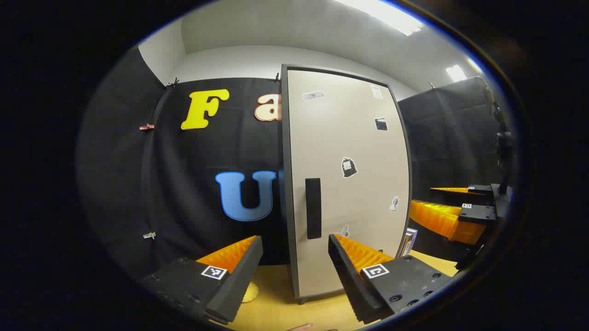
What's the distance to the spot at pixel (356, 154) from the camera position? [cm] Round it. 33 cm.
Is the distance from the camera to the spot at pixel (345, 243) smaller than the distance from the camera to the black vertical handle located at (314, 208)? Yes.
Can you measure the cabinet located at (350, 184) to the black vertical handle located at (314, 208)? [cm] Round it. 11 cm.
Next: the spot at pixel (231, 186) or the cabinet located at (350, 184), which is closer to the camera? The cabinet located at (350, 184).
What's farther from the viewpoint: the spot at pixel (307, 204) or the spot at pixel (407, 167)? The spot at pixel (407, 167).
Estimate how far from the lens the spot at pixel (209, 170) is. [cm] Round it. 67 cm.
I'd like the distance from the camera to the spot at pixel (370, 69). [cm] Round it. 129 cm.
